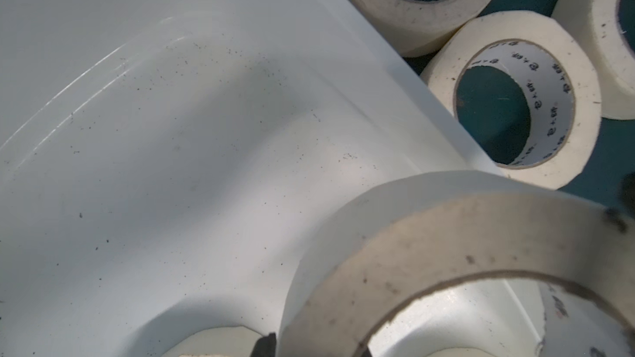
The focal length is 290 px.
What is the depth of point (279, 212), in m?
0.211
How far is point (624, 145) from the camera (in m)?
0.226
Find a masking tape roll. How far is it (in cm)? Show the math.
Pixel: (520, 43)
Edge pixels: (466, 24), (586, 160)
Span in the image = √((586 − 466)² + (160 − 24)²) = 181 px
Real span ≈ 11.5 cm
Distance = focal length × real span / span in the image = 290 × 11.5 / 181 = 18.4 cm
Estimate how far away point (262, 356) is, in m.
0.080
